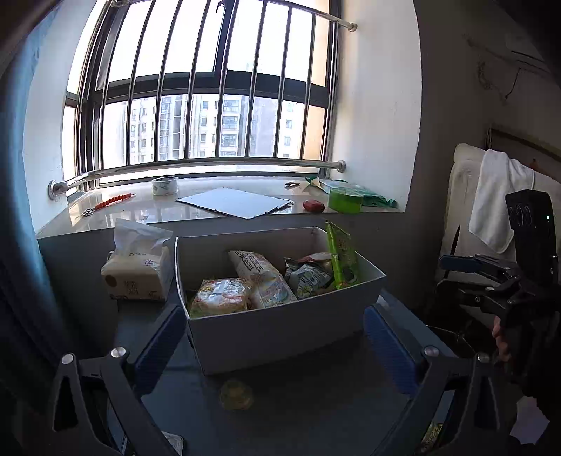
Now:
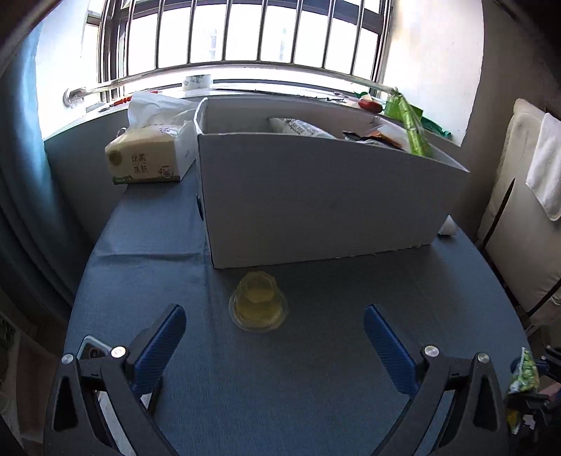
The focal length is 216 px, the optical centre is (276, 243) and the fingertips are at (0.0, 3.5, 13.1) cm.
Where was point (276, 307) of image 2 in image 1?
[246, 396]
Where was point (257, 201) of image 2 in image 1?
[226, 344]
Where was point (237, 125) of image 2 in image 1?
[204, 257]
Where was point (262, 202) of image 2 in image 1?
[230, 344]
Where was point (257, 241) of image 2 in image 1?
[230, 360]
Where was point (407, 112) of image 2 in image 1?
[331, 240]
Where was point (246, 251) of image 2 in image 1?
[224, 365]
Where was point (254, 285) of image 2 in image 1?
[232, 386]
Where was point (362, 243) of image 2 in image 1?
[301, 347]
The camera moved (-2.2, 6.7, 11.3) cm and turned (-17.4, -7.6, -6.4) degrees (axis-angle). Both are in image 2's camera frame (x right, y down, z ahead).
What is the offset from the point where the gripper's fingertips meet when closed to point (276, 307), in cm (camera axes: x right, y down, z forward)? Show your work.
Same point in image 1: (246, 396)
Lens distortion: too large to triangulate
Estimated depth ~ 15.1 cm
Right of the camera = (x - centre x) * depth / focal length = (276 - 276) * 15.1 / 216 = 0.0 cm
Down from the camera = (y - centre y) * depth / focal length = (307 - 243) * 15.1 / 216 = 4.5 cm
Offset = (right, down, depth) - fingertips = (0.0, 4.5, 15.1) - (0.0, 3.5, 13.1) = (0.0, 1.0, 2.0) cm
Would closing now pinch that exact spot? no
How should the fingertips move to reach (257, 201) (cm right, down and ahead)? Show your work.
Same point in image 1: (226, 344)
Lens distortion: too large to triangulate
Estimated depth ~ 14.9 cm
Right of the camera = (x - centre x) * depth / focal length = (257 - 276) * 14.9 / 216 = -1.3 cm
Down from the camera = (y - centre y) * depth / focal length = (201 - 243) * 14.9 / 216 = -2.9 cm
Offset = (right, down, depth) - fingertips = (-1.3, -2.9, 14.9) - (0.0, 3.5, 13.1) = (-1.3, -6.4, 1.8) cm
Would closing now pinch that exact spot? no
